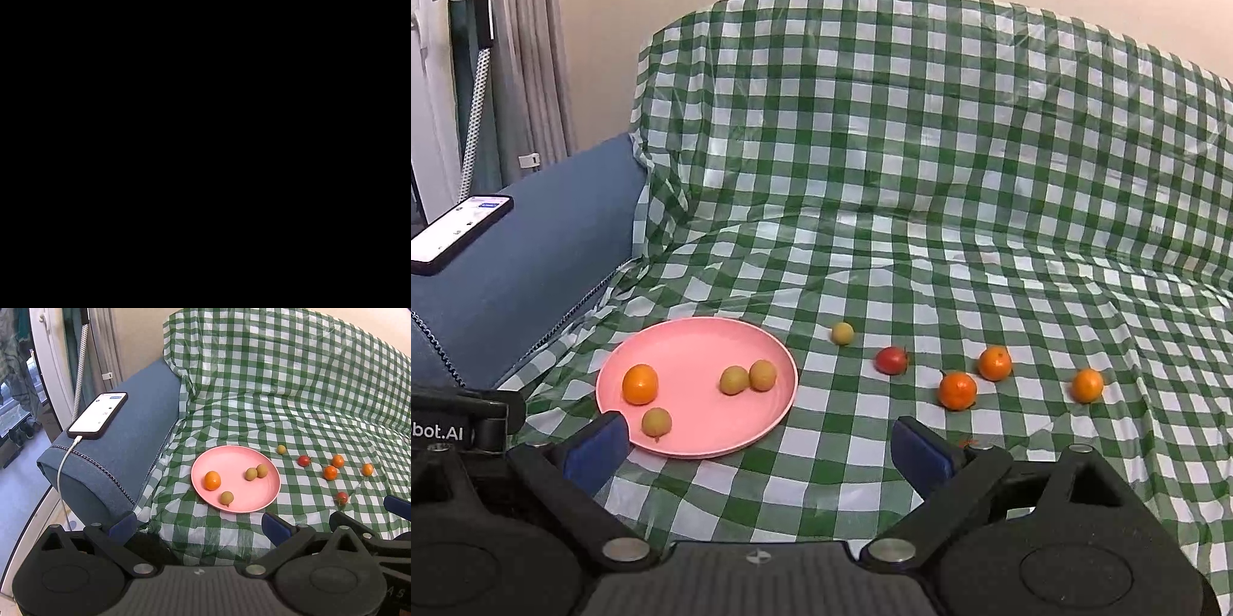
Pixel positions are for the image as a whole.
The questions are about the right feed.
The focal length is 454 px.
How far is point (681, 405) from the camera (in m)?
0.441
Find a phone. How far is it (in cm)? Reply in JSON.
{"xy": [453, 234], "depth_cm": 39.8}
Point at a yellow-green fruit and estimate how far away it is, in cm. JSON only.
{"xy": [843, 333], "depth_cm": 52.9}
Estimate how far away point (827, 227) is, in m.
0.742
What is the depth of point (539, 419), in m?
0.391
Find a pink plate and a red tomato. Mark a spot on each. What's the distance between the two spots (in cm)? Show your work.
Pink plate: at (699, 338), depth ≈ 51.9 cm
Red tomato: at (891, 361), depth ≈ 47.6 cm
Difference in the image plane ≈ 21.3 cm
Depth difference = 51.9 − 47.6 = 4.3 cm
Total distance = √(difference in the image plane² + depth difference²) = √(21.3² + 4.3²) = 21.7 cm
